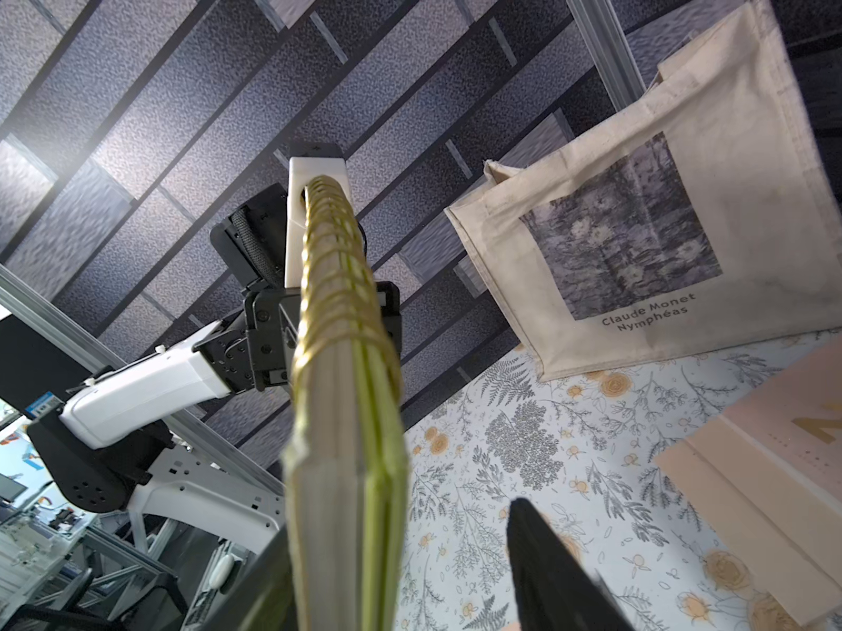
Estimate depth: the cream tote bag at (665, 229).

About 393 millimetres.

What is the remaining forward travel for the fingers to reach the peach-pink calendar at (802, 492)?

About 141 millimetres.

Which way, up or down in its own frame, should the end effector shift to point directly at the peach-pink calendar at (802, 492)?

Down.

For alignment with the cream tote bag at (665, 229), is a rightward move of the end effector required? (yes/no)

Yes.

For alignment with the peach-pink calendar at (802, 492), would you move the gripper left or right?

Right.

